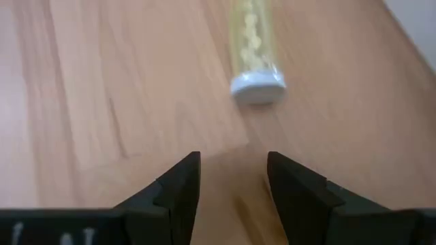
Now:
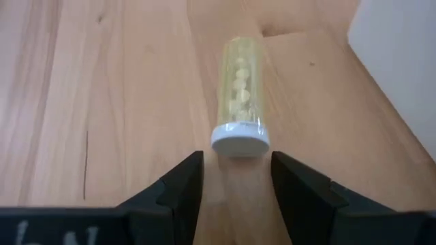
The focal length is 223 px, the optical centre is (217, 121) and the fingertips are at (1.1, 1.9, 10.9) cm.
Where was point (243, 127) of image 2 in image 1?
[258, 75]
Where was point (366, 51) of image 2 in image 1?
out of view
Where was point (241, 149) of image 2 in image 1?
[258, 97]
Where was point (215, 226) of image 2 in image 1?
[243, 165]
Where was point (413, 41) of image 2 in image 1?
out of view
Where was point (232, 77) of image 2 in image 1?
[241, 23]
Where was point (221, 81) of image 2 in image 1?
[231, 28]
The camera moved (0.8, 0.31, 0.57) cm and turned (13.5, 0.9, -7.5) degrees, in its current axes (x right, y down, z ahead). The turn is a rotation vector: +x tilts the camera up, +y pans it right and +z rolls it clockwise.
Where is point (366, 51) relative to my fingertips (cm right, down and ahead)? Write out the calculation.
In image 1: out of view, so can't triangulate
Estimated depth ~ 12.9 cm
Right of the camera = (x - centre x) * depth / focal length = (366 - 217) * 12.9 / 223 = 8.6 cm
Down from the camera = (y - centre y) * depth / focal length = (51 - 121) * 12.9 / 223 = -4.0 cm
From the fingertips = (right, down, depth) - fingertips = (8.6, -4.0, 12.9) - (1.1, 1.9, 10.9) = (7.5, -5.9, 2.0) cm
If I closed now, would that point be between the fingertips? no
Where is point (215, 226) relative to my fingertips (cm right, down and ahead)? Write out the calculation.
In image 1: (243, 165)
Lens distortion: small
With the camera's turn undone = (243, 165) rotated by (-13.5, -0.9, 7.5) degrees = (231, 226)
Shift in x = 231 - 215 = 16 px
Pixels from centre = 231 - 217 = 14 px
Depth = (focal length * move right - pixels from centre * move ahead) / shift = (223 * 0.8 - 14 * 0.57) / 16 = (178.4 - 7.98) / 16 = 170.42 / 16 = 10.7 cm
Right of the camera = (x - centre x) * depth / focal length = (215 - 217) * 10.7 / 223 = -0.1 cm
Down from the camera = (y - centre y) * depth / focal length = (226 - 121) * 10.7 / 223 = 5.0 cm
From the fingertips = (right, down, depth) - fingertips = (-0.1, 5.0, 10.7) - (1.1, 1.9, 10.9) = (-1.2, 3.1, -0.2) cm
If I closed now, would that point be between the fingertips? no
